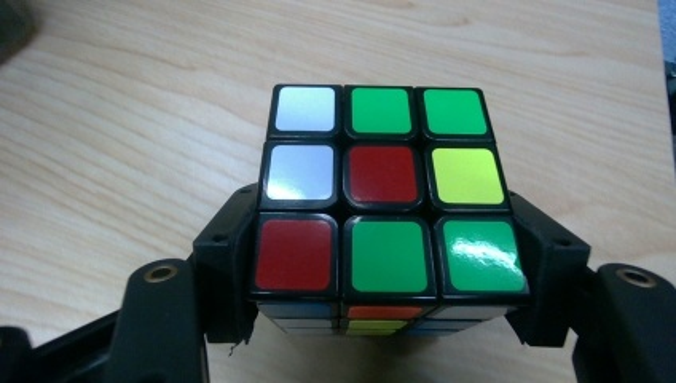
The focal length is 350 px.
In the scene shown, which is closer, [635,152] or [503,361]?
[503,361]

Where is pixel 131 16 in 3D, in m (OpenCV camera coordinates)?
(-0.110, -0.093, 0.184)

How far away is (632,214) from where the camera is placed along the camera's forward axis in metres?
0.143

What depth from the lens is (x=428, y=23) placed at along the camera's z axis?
0.194m

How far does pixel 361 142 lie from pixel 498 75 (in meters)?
0.139

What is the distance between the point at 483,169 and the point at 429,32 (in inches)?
5.77

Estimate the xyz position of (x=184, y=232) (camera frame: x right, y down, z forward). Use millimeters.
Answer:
(-58, 15, 130)

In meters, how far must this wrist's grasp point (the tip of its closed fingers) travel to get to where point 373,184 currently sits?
0.045

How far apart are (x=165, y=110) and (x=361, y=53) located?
100mm

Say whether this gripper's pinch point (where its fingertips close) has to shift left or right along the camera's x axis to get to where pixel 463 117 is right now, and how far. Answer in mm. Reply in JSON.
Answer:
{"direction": "right", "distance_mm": 19}

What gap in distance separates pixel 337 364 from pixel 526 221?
76 millimetres

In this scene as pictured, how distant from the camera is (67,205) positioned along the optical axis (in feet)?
0.436

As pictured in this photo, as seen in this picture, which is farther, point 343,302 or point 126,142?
point 126,142

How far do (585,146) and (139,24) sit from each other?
0.757ft

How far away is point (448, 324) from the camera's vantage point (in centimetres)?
8.1

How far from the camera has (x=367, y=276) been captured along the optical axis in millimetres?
61

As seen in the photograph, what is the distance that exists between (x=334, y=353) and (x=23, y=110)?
6.64 inches

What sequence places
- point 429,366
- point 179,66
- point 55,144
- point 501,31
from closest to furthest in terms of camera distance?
1. point 429,366
2. point 55,144
3. point 179,66
4. point 501,31

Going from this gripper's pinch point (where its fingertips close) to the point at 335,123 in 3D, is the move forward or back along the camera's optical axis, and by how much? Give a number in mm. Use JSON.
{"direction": "back", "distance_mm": 38}

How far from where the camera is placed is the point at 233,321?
6.7 cm

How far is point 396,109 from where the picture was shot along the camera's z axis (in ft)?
0.251

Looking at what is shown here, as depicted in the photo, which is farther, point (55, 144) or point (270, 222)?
point (55, 144)

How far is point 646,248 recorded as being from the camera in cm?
13.6

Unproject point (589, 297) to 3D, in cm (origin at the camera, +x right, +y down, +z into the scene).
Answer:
(4.5, 1.9, 6.2)

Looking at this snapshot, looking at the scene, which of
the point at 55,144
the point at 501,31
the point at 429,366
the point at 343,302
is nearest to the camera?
the point at 343,302

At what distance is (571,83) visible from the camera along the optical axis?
0.581ft

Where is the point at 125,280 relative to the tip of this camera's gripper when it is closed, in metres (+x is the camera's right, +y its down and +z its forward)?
(-0.084, 0.025, 0.009)
